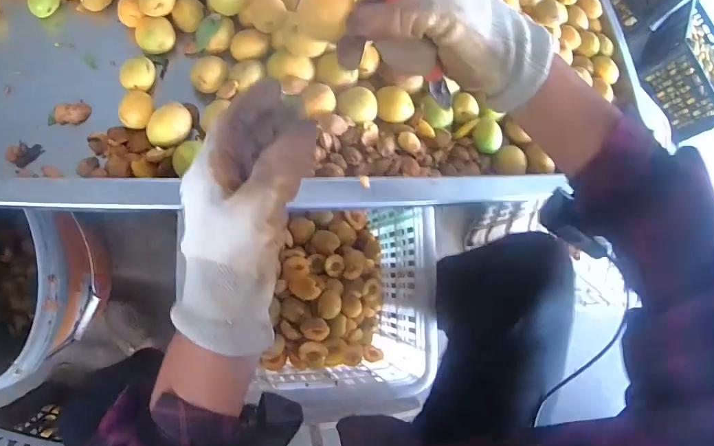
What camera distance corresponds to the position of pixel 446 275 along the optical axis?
0.62 meters

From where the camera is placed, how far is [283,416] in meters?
0.27

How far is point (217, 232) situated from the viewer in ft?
0.70

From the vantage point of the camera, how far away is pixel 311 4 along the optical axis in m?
0.23

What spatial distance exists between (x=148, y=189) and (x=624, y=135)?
14.68 inches

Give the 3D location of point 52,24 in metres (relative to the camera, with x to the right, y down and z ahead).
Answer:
(-0.362, -0.231, 0.366)

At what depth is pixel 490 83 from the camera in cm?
25.7

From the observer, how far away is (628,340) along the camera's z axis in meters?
0.27

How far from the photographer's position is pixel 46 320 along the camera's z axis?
0.37 metres

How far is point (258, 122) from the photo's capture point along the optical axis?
0.27 m

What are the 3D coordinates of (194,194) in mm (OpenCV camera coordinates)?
(-93, -15, 229)

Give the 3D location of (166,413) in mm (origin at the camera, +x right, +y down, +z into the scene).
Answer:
(-107, 119, 216)

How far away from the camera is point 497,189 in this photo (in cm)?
45.2
